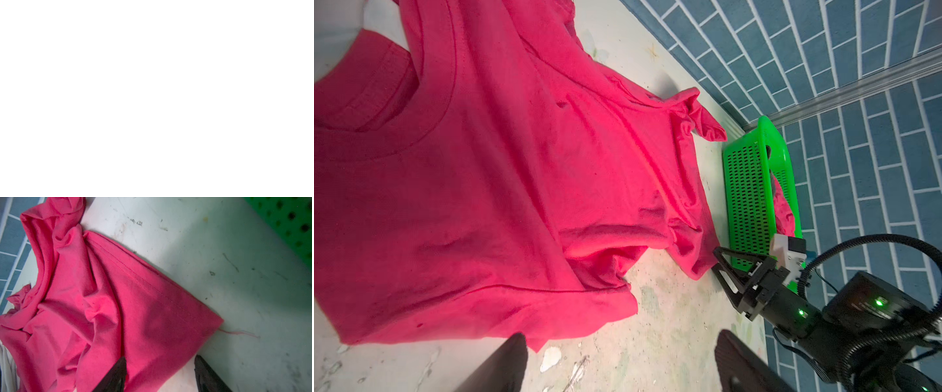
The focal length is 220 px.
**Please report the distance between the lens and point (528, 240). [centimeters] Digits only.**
19.3

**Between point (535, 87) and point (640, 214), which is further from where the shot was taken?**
point (640, 214)

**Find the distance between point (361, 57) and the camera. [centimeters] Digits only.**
14.6

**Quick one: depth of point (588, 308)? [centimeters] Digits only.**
21.9

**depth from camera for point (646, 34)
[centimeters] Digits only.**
38.3

